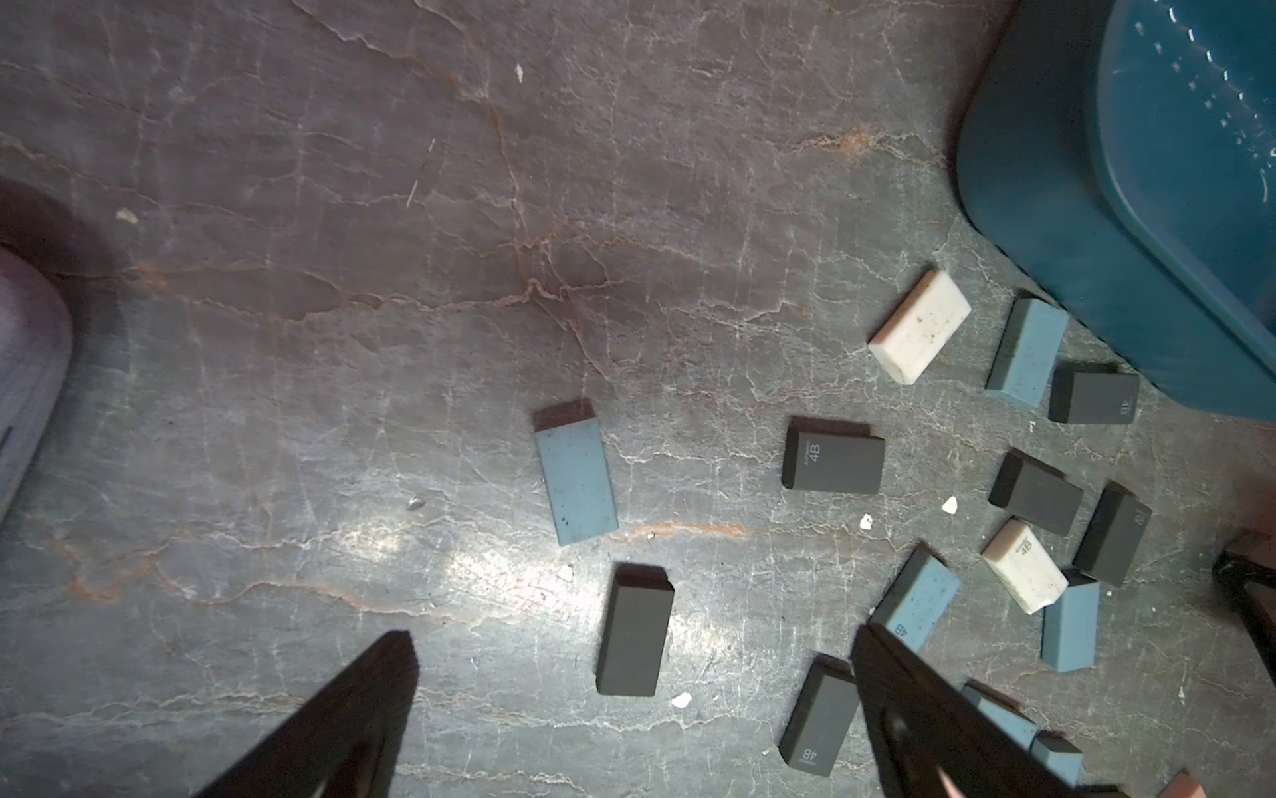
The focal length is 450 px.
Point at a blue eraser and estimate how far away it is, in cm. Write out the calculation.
Pixel: (1039, 322)
Opposite edges: (1000, 342), (1055, 361)
Size in the image = sqrt((1055 - 1000)**2 + (361 - 342)**2) = 58 px
Actual size ~ 2.8 cm
Depth = focal length * actual size / size in the image = 450 * 2.8 / 58 = 21.7 cm
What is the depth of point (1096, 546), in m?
0.238
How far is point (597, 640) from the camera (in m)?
0.193
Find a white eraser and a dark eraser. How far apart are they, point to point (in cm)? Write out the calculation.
White eraser: at (906, 344), depth ~ 19.9 cm
Dark eraser: at (826, 707), depth ~ 20.9 cm
Gap across the image ~ 16.1 cm
Depth gap = 20.9 - 19.9 = 1.0 cm
Total distance = sqrt(gap across the image**2 + depth gap**2) = sqrt(16.1**2 + 1.0**2) = 16.1 cm
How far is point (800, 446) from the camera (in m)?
0.194
